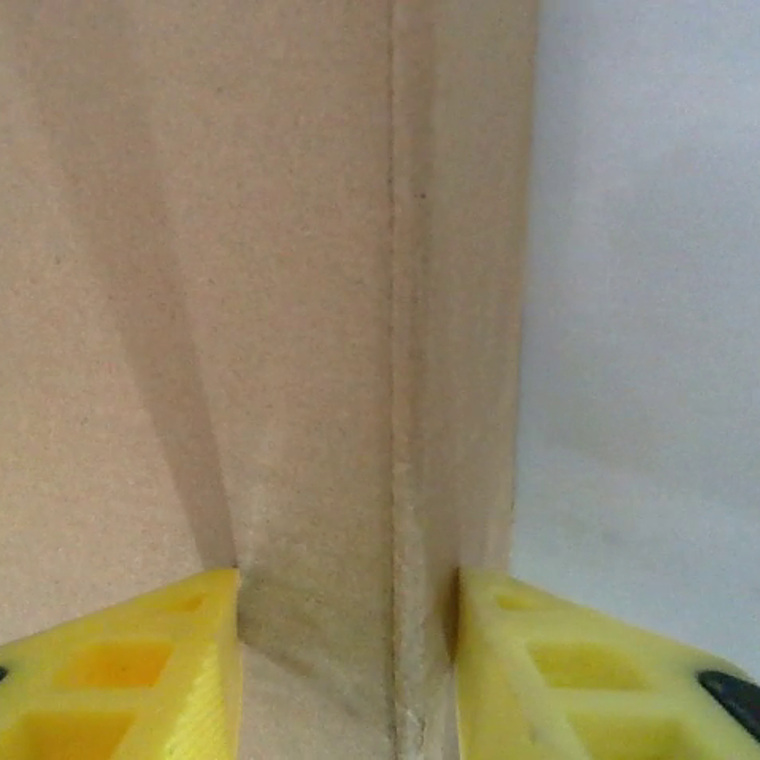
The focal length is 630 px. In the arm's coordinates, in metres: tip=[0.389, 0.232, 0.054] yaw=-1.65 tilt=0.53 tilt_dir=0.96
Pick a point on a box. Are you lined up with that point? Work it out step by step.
Box: pixel (180, 259)
Going straight down, the gripper lands at: (350, 602)
Gap right in the image ≈ -0.020 m
Gap up in the image ≈ 0.051 m
Image right, in the arm's axes = (cos(yaw), sin(yaw)) = (cos(-1.65), sin(-1.65)) = (-0.079, -0.997)
Image up, in the arm's axes = (-sin(yaw), cos(yaw)) = (0.997, -0.079)
Move = gap right × image right + gap up × image up = -0.020 × (-0.079, -0.997) + 0.051 × (0.997, -0.079) = (0.052, 0.016) m
New position = tip + move = (0.389, 0.232) + (0.052, 0.016) = (0.441, 0.248) m
Length of the move = √(0.052² + 0.016²) = 0.054 m
Lined up (within 0.02 m)? 0.054 ≥ 0.02, so no
